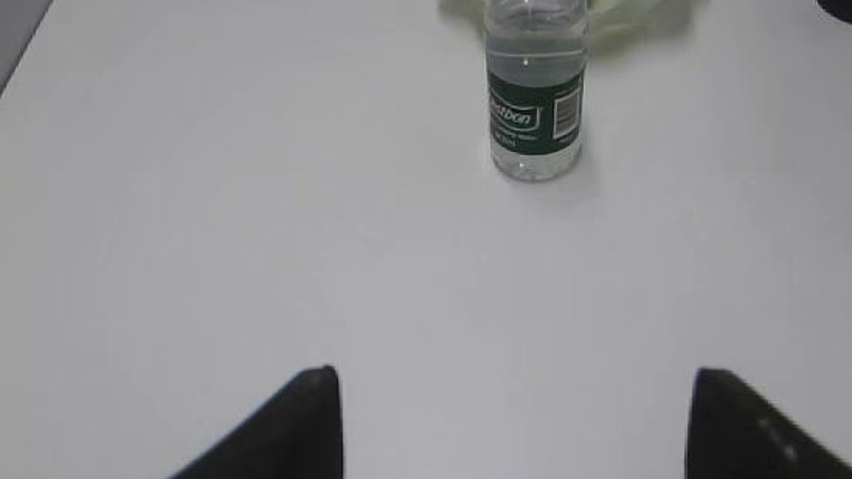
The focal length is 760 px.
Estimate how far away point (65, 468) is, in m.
0.359
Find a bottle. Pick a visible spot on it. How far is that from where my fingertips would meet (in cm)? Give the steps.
Where the fingertips would meet: pixel (512, 443), depth ≈ 12.0 cm
Bottle: pixel (537, 10), depth ≈ 40.4 cm
Forward = object depth − fingertip depth = 40.4 − 12.0 = 28.4 cm
Right of the fingertips ≈ 2.0 cm
Down from the fingertips ≈ -14.5 cm
Total distance = √(forward² + right² + down²) = √(28.4² + 2.0² + (-14.5)²) = 32.0 cm
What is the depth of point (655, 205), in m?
0.466
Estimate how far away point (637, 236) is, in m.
0.449
